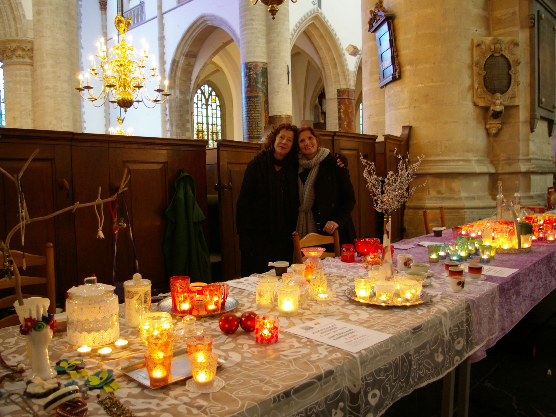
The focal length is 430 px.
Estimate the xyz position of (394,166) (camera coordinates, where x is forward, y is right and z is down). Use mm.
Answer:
(5539, 1487, -532)

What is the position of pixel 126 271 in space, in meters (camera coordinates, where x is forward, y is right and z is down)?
(3.56, -1.24, 0.52)

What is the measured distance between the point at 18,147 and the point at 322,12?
41.8ft

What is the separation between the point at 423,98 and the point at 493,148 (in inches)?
47.4

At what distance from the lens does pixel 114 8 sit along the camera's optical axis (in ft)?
54.1

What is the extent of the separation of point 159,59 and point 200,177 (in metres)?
11.8

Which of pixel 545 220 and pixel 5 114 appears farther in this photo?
pixel 5 114

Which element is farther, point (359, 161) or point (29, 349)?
point (359, 161)

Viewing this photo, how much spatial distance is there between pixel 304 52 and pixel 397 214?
11120 millimetres

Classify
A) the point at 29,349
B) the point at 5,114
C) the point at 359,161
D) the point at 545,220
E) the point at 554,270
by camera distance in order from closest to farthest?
the point at 29,349, the point at 554,270, the point at 545,220, the point at 359,161, the point at 5,114

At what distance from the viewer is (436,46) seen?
17.3 ft

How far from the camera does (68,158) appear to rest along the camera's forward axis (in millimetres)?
3238

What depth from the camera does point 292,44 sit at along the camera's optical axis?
12.8 m

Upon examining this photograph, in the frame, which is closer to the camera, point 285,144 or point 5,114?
point 285,144

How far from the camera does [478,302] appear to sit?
1.71 m

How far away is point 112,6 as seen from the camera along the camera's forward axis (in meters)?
16.5

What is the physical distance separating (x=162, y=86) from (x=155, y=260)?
11766 millimetres

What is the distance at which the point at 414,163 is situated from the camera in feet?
18.0

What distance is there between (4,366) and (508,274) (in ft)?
6.70

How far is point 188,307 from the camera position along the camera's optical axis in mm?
1556

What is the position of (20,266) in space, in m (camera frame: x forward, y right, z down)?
(2.30, -1.37, 0.31)

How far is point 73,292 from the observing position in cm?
127

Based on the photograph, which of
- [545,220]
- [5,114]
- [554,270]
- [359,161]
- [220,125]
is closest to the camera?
[554,270]
